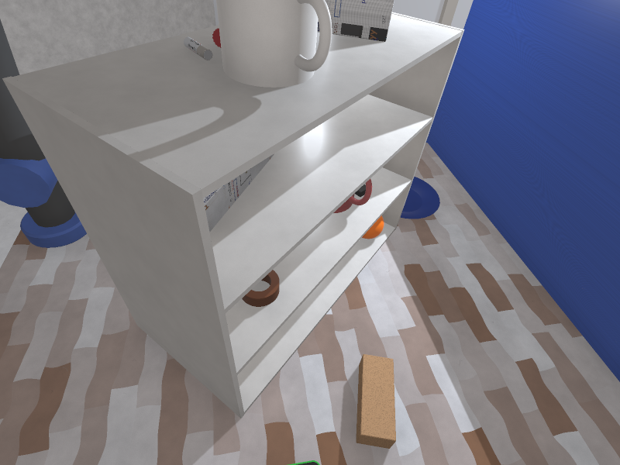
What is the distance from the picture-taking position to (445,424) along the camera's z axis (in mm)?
506

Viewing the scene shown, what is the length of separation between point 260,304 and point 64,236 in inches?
18.60

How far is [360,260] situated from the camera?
0.707 metres

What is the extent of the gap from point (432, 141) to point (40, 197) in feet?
3.186

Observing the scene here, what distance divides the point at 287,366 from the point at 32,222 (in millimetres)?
573

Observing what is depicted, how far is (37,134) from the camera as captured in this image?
323 mm

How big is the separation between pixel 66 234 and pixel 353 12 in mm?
642

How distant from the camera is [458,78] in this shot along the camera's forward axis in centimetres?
90.3

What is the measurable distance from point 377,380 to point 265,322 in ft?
0.635

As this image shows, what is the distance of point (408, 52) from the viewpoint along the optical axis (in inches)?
16.46

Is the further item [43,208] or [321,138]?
[43,208]

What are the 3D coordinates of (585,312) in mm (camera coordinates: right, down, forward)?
(489, 142, 618)

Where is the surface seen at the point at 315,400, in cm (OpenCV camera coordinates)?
(0.9, 24.9, 51.7)

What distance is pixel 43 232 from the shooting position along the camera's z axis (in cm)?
66.5

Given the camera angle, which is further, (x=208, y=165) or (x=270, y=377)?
(x=270, y=377)

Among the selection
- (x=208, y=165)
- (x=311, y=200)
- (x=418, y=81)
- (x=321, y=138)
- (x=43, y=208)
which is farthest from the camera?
(x=43, y=208)

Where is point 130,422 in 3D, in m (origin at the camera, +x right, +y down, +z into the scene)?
(-0.247, 0.262, 0.479)

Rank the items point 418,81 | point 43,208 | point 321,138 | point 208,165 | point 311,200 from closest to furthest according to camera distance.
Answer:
point 208,165, point 311,200, point 321,138, point 418,81, point 43,208

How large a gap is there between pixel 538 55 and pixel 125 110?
0.741 meters

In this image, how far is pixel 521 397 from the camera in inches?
21.28

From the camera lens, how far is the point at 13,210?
1641mm

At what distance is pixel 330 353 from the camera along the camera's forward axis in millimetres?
571

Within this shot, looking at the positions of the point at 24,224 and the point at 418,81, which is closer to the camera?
the point at 418,81
